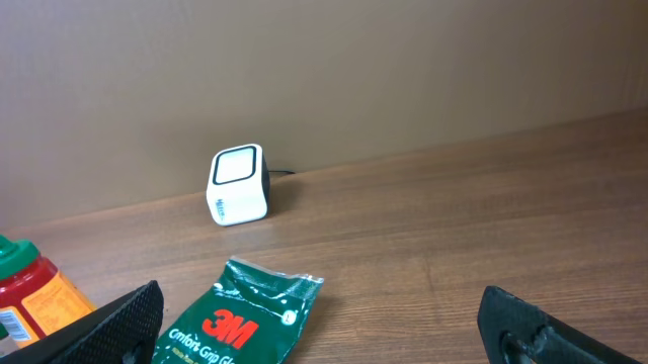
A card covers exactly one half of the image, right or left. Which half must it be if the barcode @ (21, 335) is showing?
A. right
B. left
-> A.
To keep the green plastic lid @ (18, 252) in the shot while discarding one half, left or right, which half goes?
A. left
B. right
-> B.
